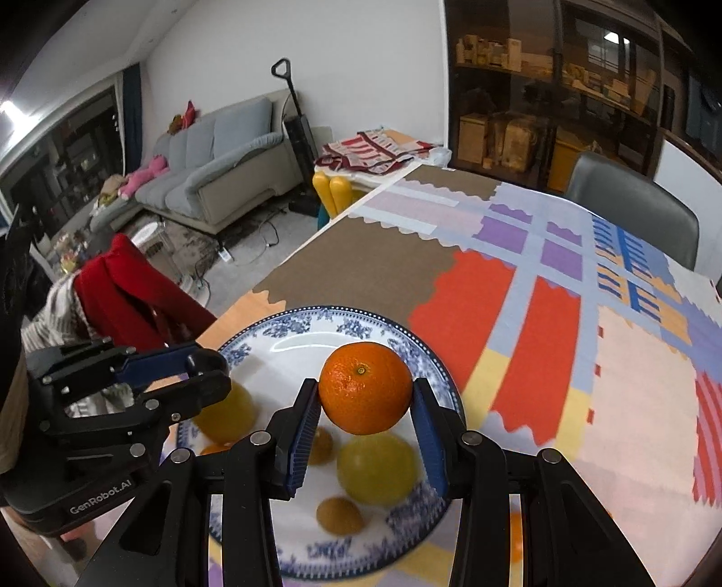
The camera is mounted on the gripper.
Q1. Would you say the surface at x=370, y=73 lies more than 2.2 metres from where the camera is?
A1. No

Q2. Is the surface at x=247, y=270 at a shallower depth than the surface at x=133, y=225?
A2. Yes

Q3. Estimate how far from the lens the surface at x=388, y=143 is. Round it. Tell me briefly.
A3. Estimated at 1.2 metres.

